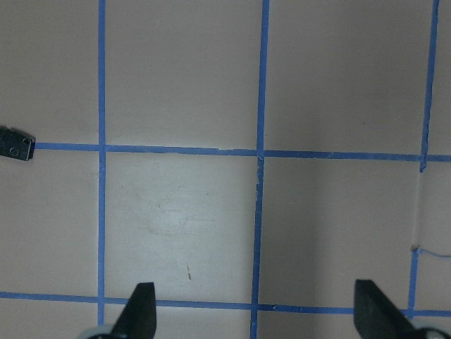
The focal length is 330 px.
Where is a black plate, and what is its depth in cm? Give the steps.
Pixel: (15, 143)
Edge pixels: (13, 158), (19, 130)
Size in pixels = sqrt((19 - 13)**2 + (158 - 130)**2) = 29 px
Physical size ~ 4.3 cm
Depth = focal length * physical size / size in pixels = 330 * 4.3 / 29 = 48.9 cm
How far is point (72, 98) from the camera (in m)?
0.49
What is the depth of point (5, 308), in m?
0.52
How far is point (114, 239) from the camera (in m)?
0.51
